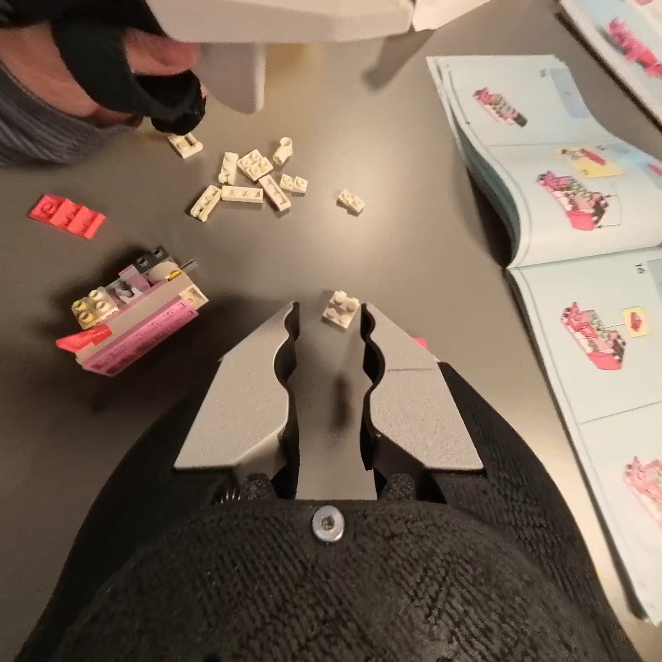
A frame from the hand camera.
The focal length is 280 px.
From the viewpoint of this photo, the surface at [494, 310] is 176 mm away.
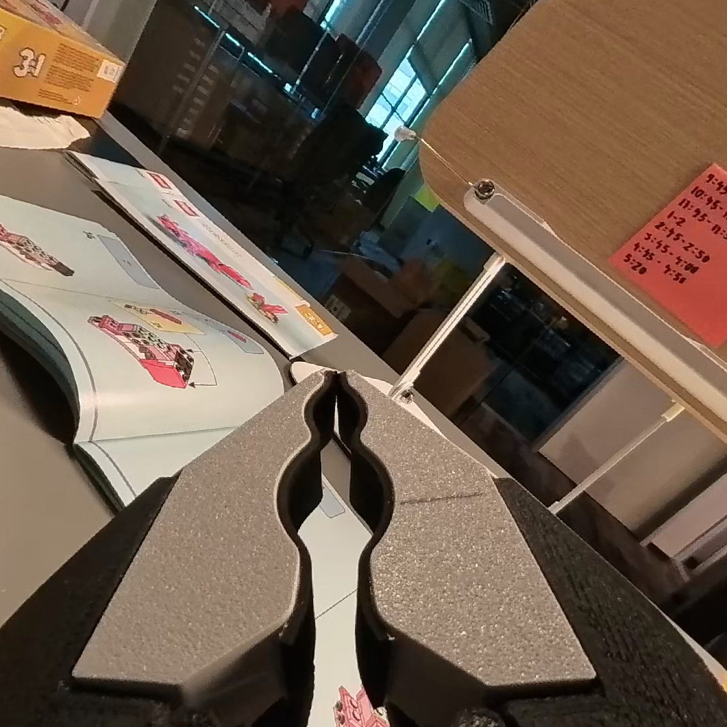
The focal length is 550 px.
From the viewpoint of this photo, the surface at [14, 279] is 241 mm away.
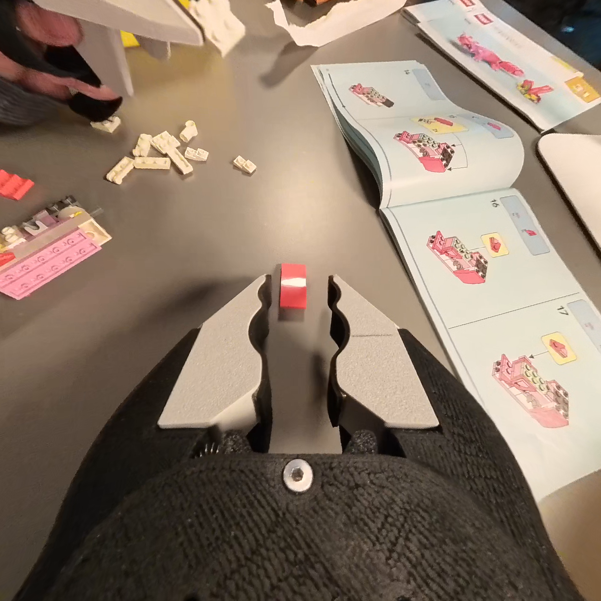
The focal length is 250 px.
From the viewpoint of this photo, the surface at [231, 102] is 229 mm away.
